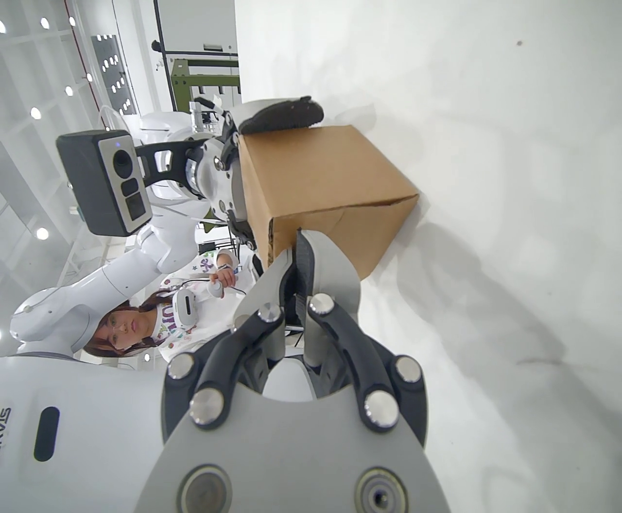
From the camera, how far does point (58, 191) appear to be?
4.22 m

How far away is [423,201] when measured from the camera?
0.404 feet

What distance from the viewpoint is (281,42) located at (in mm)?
257

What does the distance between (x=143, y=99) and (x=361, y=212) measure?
7.19m

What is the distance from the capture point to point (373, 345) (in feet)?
0.26

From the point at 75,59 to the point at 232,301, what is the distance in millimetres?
7384

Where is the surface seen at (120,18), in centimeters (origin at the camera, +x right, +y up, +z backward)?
(-378.0, 450.5, -414.5)

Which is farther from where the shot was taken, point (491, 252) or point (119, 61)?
point (119, 61)

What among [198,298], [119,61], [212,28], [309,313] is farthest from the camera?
[119,61]

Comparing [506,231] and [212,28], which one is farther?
[212,28]

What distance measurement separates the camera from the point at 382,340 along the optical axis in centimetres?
19.0

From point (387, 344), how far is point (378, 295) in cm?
4.1

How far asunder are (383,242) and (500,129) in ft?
0.27

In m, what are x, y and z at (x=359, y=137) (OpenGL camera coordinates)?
(0.034, 0.071, -0.155)

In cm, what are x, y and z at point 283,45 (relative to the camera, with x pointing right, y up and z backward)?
(-2.9, 22.3, -25.5)

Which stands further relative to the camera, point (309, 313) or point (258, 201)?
point (258, 201)

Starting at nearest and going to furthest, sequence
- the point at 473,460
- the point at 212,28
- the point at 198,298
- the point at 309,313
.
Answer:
the point at 309,313 → the point at 473,460 → the point at 198,298 → the point at 212,28

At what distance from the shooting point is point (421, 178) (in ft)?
0.40

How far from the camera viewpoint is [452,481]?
13.7cm

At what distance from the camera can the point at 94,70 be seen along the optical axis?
4.72 m

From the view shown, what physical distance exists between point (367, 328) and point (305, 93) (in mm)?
236

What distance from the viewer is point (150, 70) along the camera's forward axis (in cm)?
483.5

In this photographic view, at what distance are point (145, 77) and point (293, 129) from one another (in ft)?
22.90
